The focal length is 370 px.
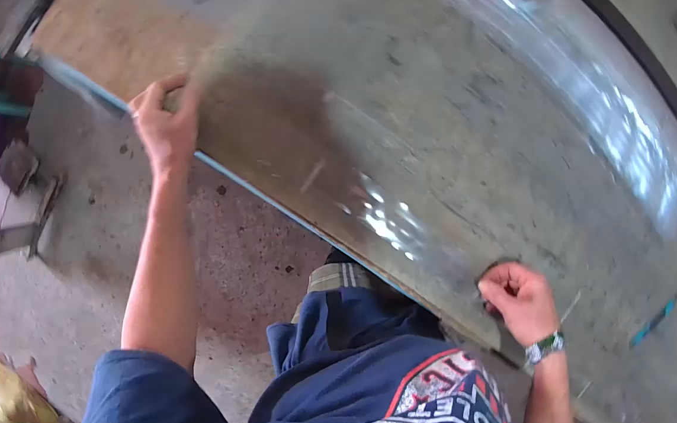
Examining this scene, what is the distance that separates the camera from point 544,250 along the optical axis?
46.6 cm

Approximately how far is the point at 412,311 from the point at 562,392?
0.888 ft

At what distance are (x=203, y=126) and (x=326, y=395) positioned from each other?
35.1 centimetres

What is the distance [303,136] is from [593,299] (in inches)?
20.19

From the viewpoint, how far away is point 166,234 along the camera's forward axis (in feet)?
1.222

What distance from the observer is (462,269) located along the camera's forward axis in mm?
459

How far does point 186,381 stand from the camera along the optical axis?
11.59 inches

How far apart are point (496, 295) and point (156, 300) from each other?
40.3cm

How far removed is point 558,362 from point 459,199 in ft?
0.785

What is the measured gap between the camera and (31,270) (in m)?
1.264

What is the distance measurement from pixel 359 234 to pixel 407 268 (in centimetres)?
7.8

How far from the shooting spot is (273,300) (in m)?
1.287

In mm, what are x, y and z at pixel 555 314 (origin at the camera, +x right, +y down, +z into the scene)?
(266, 116, 373)

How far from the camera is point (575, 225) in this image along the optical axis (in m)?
0.464

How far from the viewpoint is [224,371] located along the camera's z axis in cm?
131.1

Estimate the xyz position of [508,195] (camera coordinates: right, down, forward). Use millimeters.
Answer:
(229, -26, 454)

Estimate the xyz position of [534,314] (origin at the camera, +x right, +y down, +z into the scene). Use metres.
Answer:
(0.233, 0.114, 0.372)

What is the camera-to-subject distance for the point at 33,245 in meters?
1.226
